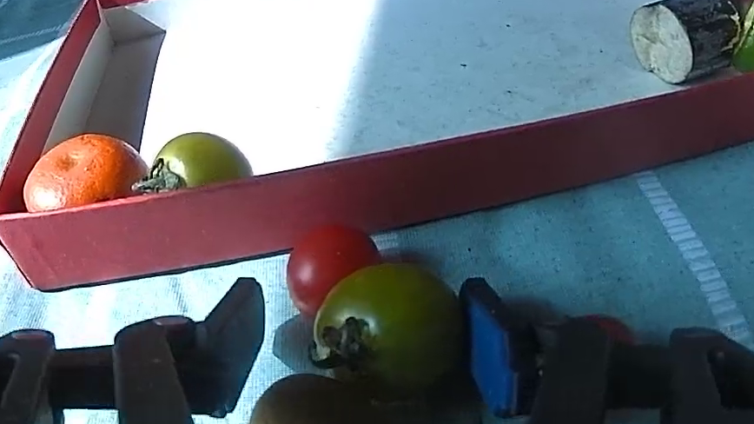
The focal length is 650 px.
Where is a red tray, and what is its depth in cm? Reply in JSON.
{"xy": [452, 48], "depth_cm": 28.4}
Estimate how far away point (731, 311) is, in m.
0.15
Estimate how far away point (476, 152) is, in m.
0.18
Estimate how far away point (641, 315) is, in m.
0.16
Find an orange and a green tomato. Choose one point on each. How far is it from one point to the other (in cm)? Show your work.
Orange: at (84, 169), depth ≈ 18.9 cm
Green tomato: at (388, 322), depth ≈ 13.8 cm
Gap across the image ≈ 9.7 cm
Depth gap = 18.9 - 13.8 = 5.1 cm
Straight-line distance = √(gap across the image² + depth gap²) = √(9.7² + 5.1²) = 11.0 cm
